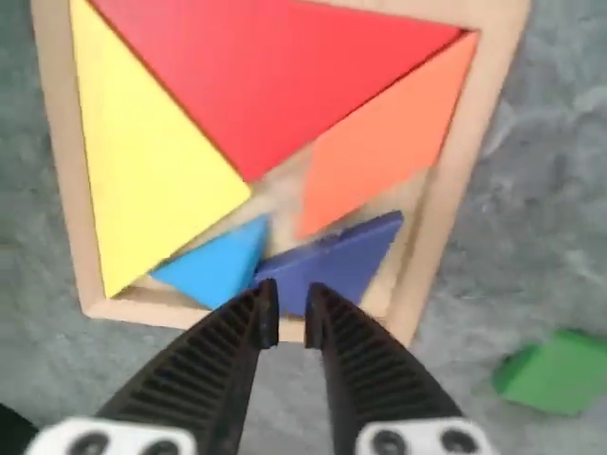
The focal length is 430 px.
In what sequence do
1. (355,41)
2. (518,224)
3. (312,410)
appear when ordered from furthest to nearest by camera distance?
(312,410) > (518,224) > (355,41)

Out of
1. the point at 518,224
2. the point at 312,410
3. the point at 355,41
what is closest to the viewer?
the point at 355,41

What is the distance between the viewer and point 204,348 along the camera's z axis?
0.099 m

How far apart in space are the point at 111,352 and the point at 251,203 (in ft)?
0.321

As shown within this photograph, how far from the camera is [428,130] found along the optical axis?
129 mm

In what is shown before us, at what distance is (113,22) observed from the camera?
0.116m

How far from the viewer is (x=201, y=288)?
163mm

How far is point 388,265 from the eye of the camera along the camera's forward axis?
15.9cm

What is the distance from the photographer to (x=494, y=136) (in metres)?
0.133

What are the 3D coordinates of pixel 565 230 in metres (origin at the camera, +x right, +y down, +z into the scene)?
(0.091, 0.003, 0.148)

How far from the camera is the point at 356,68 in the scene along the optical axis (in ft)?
0.395

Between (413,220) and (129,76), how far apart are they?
100mm

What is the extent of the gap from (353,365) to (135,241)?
93mm

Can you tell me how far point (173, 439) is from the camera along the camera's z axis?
0.240 ft

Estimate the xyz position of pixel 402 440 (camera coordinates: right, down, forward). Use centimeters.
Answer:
(1.8, 3.7, 7.4)

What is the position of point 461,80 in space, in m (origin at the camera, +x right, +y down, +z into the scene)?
(0.046, -0.040, 0.122)

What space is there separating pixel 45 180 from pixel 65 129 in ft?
0.084

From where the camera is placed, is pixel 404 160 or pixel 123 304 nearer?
pixel 404 160

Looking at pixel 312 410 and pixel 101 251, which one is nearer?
pixel 101 251

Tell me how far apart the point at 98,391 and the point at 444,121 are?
18.7 cm

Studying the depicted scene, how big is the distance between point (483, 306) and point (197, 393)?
12.1cm

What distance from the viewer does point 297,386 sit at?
0.630 feet

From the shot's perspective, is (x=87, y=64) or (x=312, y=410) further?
(x=312, y=410)
